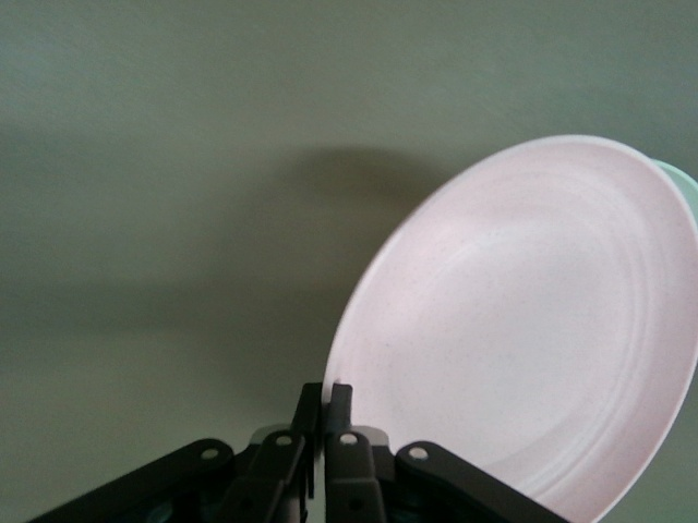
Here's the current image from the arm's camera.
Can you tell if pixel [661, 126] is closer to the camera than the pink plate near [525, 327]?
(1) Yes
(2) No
(2)

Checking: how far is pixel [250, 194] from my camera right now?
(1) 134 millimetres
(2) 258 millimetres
(2)

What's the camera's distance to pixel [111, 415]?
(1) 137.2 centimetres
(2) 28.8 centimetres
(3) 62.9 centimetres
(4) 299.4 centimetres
(2)

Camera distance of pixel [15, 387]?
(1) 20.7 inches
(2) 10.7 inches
(2)

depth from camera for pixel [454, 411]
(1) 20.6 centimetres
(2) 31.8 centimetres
(1)

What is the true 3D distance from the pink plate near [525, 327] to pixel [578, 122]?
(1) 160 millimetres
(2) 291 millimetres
(1)

